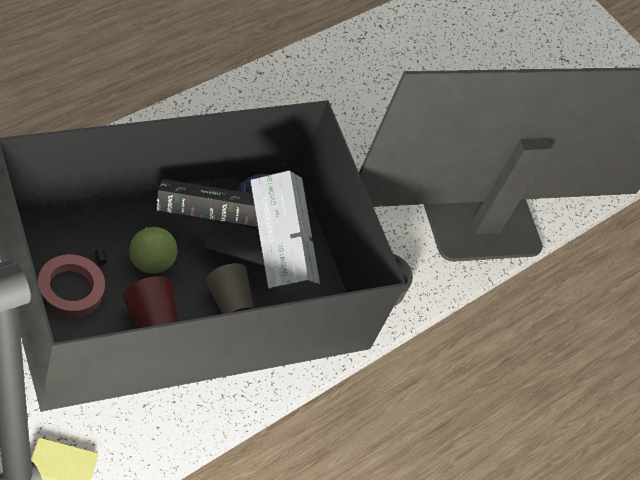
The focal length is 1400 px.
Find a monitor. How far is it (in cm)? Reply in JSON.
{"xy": [503, 150], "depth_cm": 253.8}
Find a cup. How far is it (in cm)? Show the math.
Pixel: (151, 302)
Edges: (127, 305), (174, 297)
Apparent size = √((174 - 127)² + (305 - 297)²) = 48 px
Actual size ≈ 8.0 cm
Distance from the camera = focal length × actual size / apparent size = 1400 × 8.0 / 48 = 233.3 cm
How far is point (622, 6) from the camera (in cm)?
453.4
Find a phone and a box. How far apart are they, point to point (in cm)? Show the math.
Phone: at (235, 242), depth ≈ 251.2 cm
Box: at (207, 202), depth ≈ 246.9 cm
Gap across the image ≈ 8.5 cm
Depth gap = 251.2 - 246.9 = 4.3 cm
Distance = √(gap across the image² + depth gap²) = √(8.5² + 4.3²) = 9.5 cm
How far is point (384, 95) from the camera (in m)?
2.878
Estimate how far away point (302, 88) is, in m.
2.834
